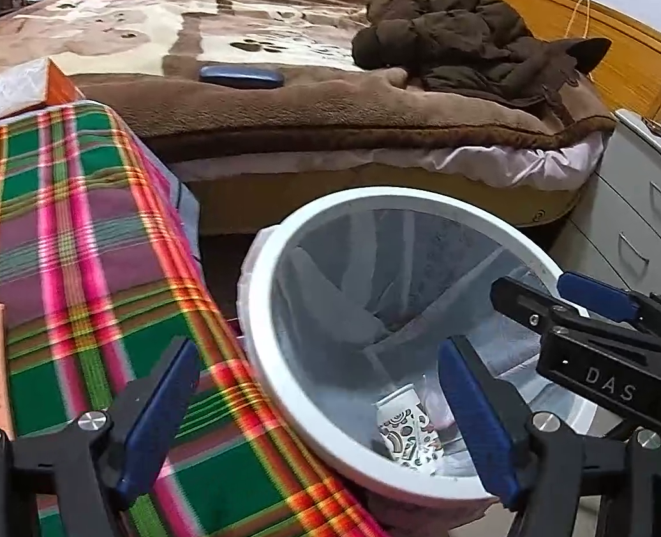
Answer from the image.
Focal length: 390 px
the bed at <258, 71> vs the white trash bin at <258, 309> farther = bed
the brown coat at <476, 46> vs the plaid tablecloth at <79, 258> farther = brown coat
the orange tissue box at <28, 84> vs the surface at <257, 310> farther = orange tissue box at <28, 84>
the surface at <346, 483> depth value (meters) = 0.16
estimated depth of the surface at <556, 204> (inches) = 30
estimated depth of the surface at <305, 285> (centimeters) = 30
